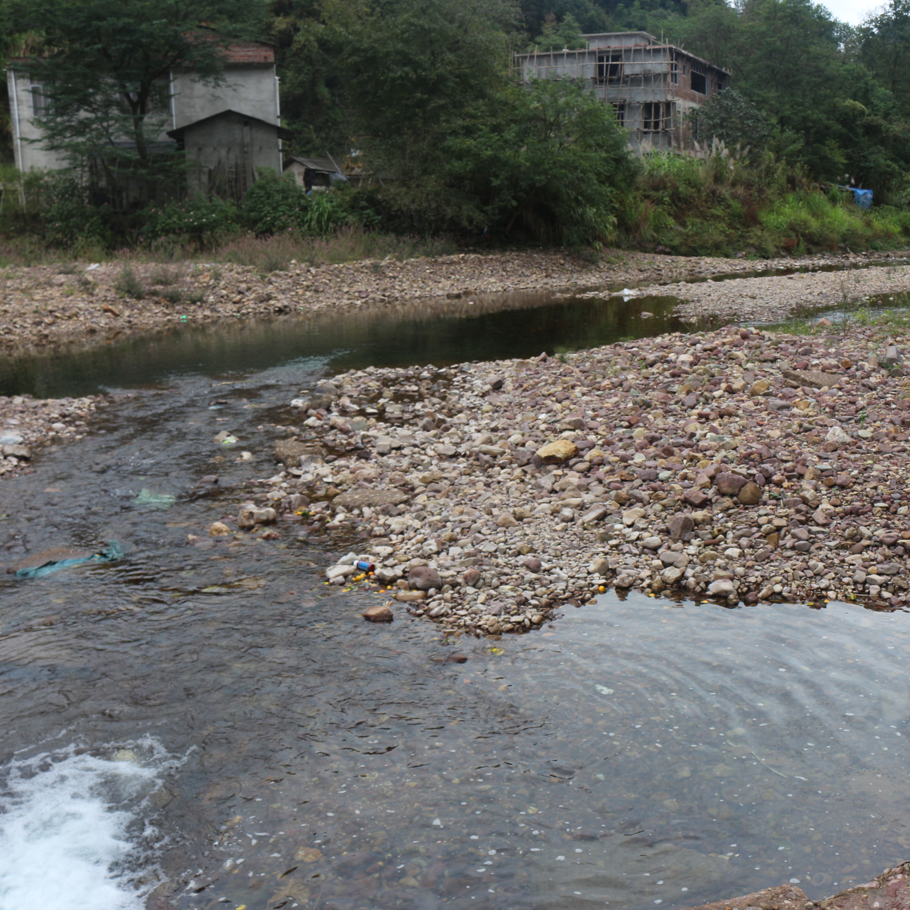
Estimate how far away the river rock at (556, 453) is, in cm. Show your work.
Edges: (540, 459), (576, 445)
True size ≈ 29.6 cm
Size in the image = √((576 - 540)² + (459 - 445)²) = 39 px
Focal length ≈ 870 px
Distance from the camera = focal length · true size / size in the image = 870 · 29.6 / 39 = 660.3 cm
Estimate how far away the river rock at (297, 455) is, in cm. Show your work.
Edges: (273, 453), (316, 453)
True size ≈ 37.8 cm
Size in the image = 316 - 273 = 43 px
Distance from the camera = focal length · true size / size in the image = 870 · 37.8 / 43 = 764.8 cm
